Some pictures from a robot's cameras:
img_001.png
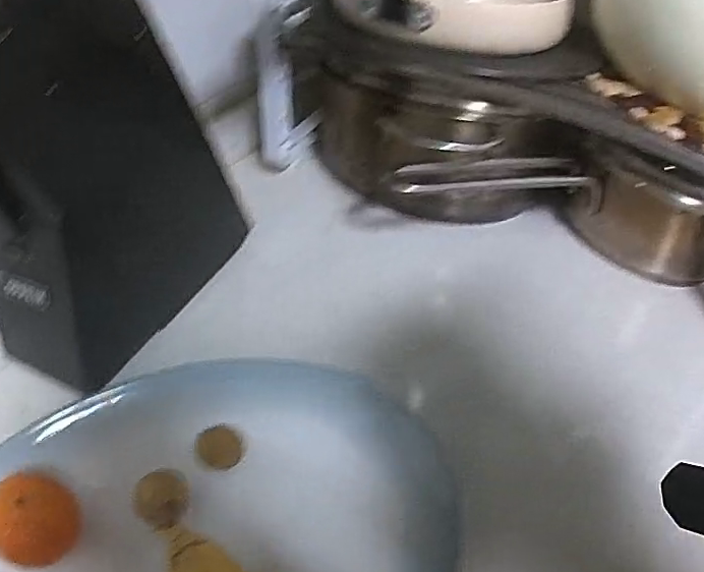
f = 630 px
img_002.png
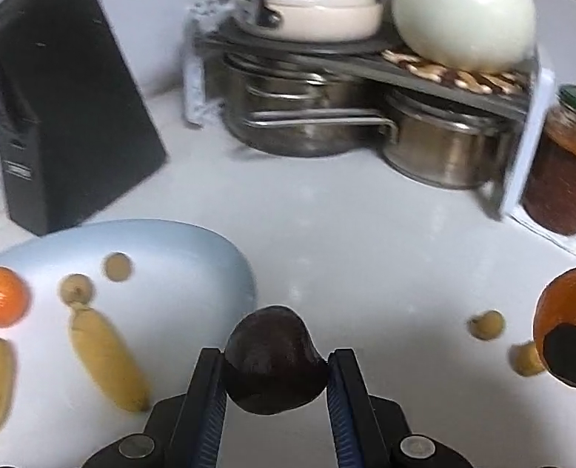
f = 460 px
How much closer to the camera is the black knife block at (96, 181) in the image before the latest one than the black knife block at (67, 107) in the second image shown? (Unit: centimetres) 6.0 cm
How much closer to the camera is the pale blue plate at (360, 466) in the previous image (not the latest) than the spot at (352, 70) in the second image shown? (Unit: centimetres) 12.8 cm
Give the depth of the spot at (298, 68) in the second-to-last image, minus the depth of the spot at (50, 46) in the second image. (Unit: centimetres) 16.5 cm
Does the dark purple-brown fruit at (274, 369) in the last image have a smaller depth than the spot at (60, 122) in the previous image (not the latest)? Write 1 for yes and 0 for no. 1
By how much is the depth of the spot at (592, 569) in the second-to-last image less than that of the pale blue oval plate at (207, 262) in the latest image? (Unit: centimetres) 8.0 cm
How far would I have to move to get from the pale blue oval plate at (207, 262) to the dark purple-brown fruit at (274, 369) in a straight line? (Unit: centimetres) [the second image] 25.3 cm
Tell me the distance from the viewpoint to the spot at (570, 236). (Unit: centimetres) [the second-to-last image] 48.1 cm
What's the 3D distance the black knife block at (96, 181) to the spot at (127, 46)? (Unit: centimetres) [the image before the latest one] 6.8 cm
